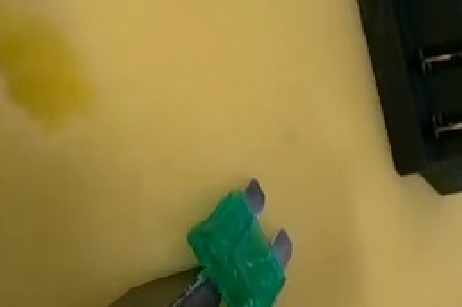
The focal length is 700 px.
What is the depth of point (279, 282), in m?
0.10
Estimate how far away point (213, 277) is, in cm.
9.4
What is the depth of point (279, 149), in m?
0.12
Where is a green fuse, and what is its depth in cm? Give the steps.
Location: (238, 268)
Edge pixels: (217, 205), (274, 306)
Apparent span = sqrt((274 - 217)^2 + (306 - 205)^2) = 116 px
True span: about 1.6 cm
Distance from the camera = focal length * true span / apparent span = 700 * 1.6 / 116 = 9.7 cm
